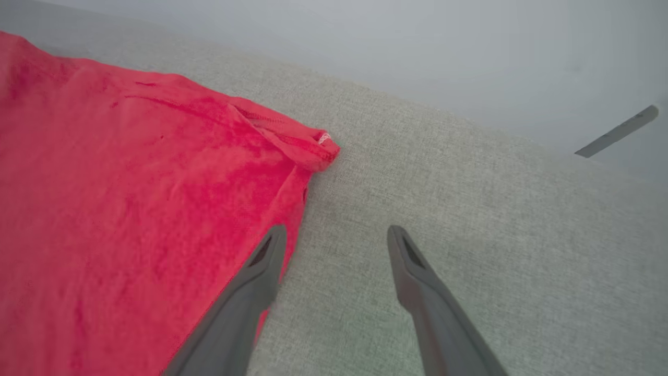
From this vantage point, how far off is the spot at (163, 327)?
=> The range from the camera to the spot at (163, 327) is 5.8 in.
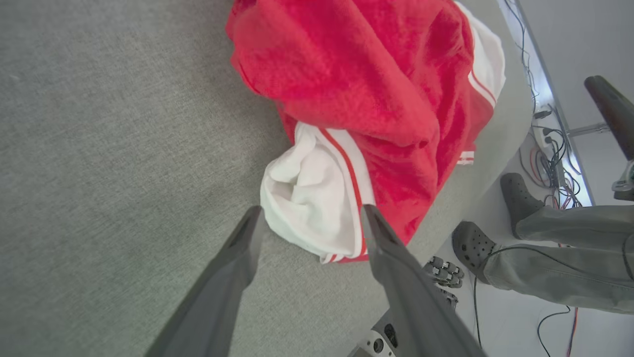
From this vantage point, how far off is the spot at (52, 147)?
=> The range from the camera to the spot at (52, 147) is 5.0 in.
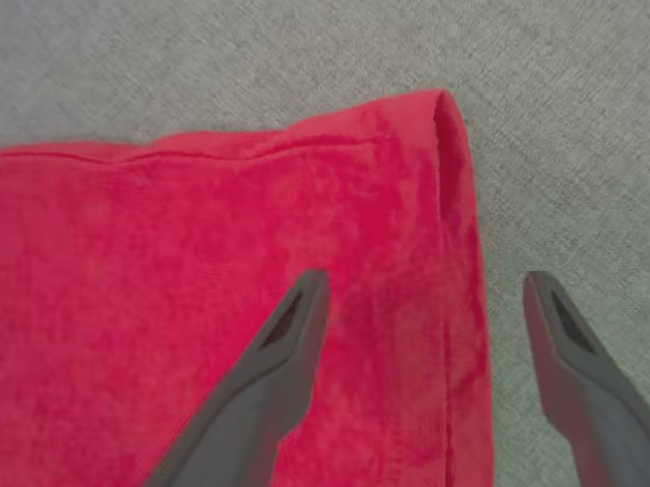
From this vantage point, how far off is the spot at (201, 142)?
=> The range from the camera to the spot at (201, 142) is 5.9 in.
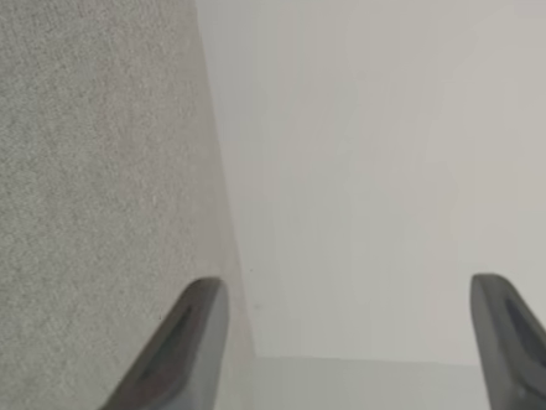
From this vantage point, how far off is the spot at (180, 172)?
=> The range from the camera to the spot at (180, 172) is 13.0 in.
